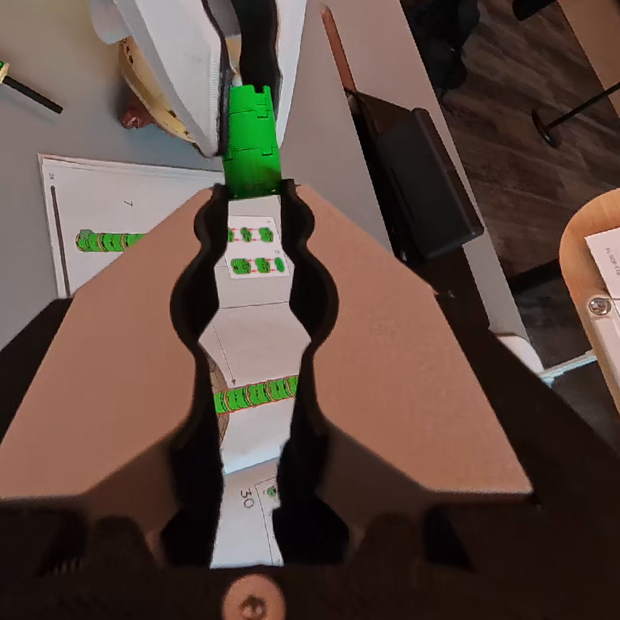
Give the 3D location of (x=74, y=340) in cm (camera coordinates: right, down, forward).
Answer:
(-3.7, 0.4, 8.4)

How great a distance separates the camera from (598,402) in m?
2.265

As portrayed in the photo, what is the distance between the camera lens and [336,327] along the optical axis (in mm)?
89

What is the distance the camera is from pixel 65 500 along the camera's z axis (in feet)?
0.214

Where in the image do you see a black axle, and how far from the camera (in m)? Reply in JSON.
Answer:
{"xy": [36, 97], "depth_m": 0.290}

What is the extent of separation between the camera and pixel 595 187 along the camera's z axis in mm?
3301

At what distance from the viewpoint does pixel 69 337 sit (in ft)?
0.276

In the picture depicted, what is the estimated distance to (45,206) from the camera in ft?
0.935

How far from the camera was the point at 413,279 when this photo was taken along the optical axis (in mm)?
100

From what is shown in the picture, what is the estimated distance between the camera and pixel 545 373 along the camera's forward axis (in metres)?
0.494

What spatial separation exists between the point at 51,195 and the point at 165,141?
0.317 ft

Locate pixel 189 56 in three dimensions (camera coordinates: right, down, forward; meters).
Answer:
(-0.031, -0.064, 0.126)
